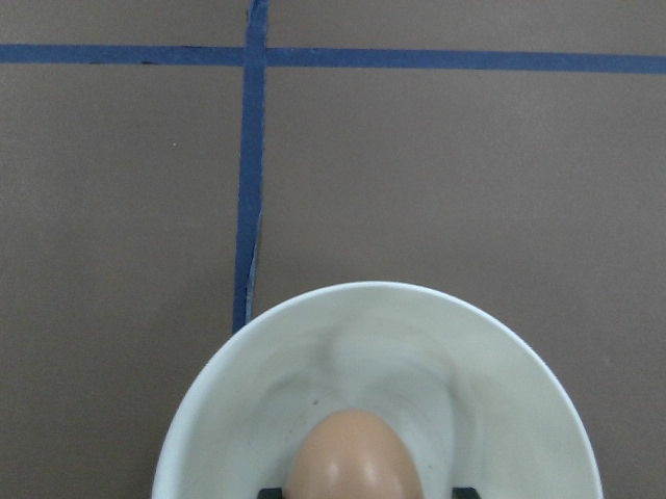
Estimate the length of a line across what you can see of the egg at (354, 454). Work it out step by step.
True size ≈ 3.6 cm
Opposite edges: (298, 454), (410, 454)
Apparent size = 410 - 298 = 112 px
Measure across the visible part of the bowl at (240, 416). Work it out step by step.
True size ≈ 10.5 cm
Opposite edges: (188, 390), (564, 390)
Apparent size = 564 - 188 = 376 px
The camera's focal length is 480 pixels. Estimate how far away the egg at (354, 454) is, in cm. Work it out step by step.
Distance from the camera = focal length × true size / apparent size = 480 × 3.6 / 112 = 15.4 cm
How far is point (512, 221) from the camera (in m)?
0.20
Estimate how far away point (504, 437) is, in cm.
15.7
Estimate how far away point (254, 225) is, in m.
0.19
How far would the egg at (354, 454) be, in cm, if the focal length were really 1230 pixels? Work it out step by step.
Distance from the camera = focal length × true size / apparent size = 1230 × 3.6 / 112 = 39.5 cm
